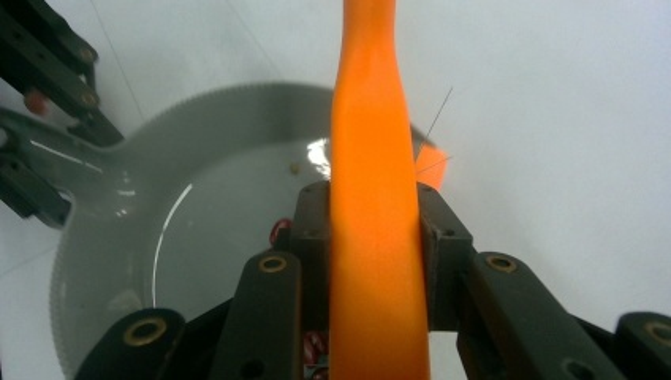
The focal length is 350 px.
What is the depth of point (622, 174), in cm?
17.9
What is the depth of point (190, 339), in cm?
6.1
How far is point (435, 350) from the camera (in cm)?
14.8
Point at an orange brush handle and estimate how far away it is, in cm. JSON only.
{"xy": [379, 301], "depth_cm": 7.7}
